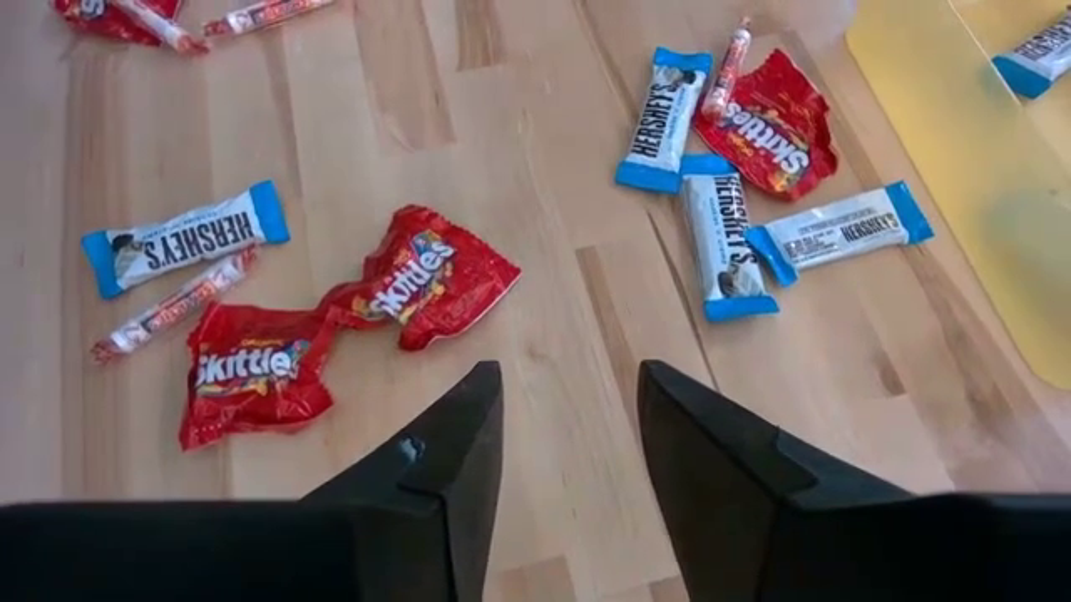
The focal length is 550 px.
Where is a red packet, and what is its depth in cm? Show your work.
Position in the image: (772, 136)
Endpoints: (737, 85), (815, 185)
Apparent span = √((815 - 737)² + (185 - 85)²) = 127 px
Actual span ≈ 7.3 cm
Depth = focal length · actual span / apparent span = 550 · 7.3 / 127 = 31.6 cm
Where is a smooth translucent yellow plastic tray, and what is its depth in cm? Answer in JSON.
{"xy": [991, 164], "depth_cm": 25.2}
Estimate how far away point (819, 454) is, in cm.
6.8
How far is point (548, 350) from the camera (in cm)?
26.1
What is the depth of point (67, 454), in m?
0.242
